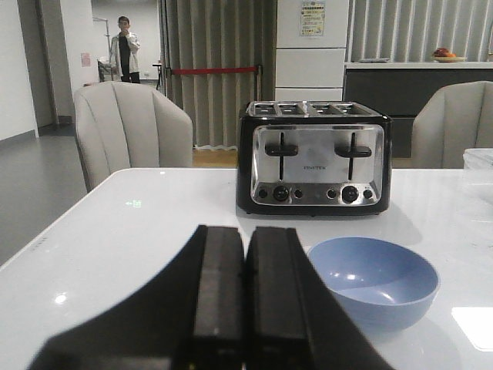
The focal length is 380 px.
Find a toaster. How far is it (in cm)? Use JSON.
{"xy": [313, 158], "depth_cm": 62.0}
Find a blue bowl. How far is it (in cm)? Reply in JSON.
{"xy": [382, 283], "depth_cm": 44.8}
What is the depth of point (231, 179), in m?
0.861
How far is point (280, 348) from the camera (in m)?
0.069
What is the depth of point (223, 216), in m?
0.662
